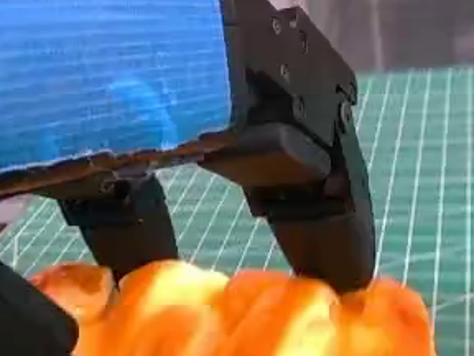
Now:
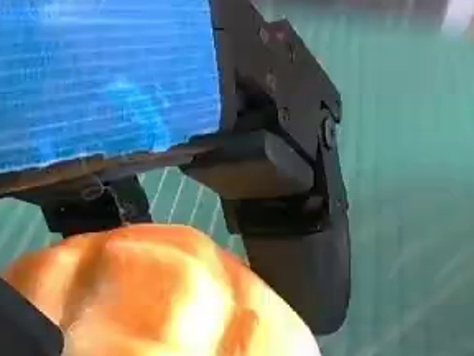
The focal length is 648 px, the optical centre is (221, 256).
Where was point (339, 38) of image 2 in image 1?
[417, 90]
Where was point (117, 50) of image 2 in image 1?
moved
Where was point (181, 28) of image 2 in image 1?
moved
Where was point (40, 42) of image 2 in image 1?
moved
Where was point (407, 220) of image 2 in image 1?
out of view
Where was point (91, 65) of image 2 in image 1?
moved
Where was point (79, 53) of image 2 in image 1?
moved
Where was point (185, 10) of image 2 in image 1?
moved
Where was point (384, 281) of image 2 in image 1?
out of view
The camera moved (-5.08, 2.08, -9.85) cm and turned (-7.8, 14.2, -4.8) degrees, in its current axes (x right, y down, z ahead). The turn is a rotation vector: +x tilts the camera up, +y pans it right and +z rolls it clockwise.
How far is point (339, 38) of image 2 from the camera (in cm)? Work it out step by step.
Match in image 1: (417, 90)
Lens distortion: small
Without the rotation = (417, 90) rotated by (7.8, -14.2, 4.8) degrees = (272, 12)
Disparity in x = 272 - 339 = -67 px
Pixels from centre = 272 - 221 = 51 px
Depth = (focal length · move right - pixels from centre · move ahead) / disparity = (648 · (-5.08) - 51 · (-9.85)) / (-67) = (-3291.84 - (-502.35)) / (-67) = -2789.49 / (-67) = 41.6 cm
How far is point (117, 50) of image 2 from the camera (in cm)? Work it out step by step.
Match in image 1: it moved, so can't triangulate
Estimated depth ≈ 7.5 cm
